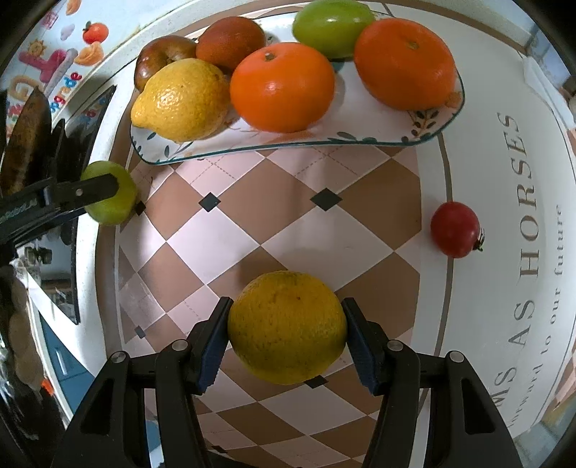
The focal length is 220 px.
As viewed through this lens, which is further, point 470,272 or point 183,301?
point 183,301

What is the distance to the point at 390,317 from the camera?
0.120 meters

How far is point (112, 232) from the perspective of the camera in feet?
0.601

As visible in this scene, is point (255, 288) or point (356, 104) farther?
point (356, 104)

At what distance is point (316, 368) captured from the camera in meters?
0.085

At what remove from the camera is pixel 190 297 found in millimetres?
153

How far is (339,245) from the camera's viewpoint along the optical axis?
129mm

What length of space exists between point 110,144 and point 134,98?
6.8 centimetres

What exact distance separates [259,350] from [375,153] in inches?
5.08

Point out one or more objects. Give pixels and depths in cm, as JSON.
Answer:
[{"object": "small red fruit", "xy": [455, 228], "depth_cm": 9.2}, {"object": "yellow-green orange", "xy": [286, 325], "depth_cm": 8.3}, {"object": "checked mat", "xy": [288, 230], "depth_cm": 13.7}]

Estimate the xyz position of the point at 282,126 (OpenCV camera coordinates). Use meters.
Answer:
(-0.002, -0.063, 0.108)

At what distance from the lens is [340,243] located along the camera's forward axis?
12.9 cm

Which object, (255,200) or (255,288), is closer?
(255,288)

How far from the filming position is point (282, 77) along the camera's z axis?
0.282 feet

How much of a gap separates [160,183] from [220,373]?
0.165 meters

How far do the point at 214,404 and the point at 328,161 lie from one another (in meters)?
0.209

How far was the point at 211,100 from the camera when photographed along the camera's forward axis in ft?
0.349

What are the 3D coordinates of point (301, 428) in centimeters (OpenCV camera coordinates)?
(1.2, 14.3, 12.8)
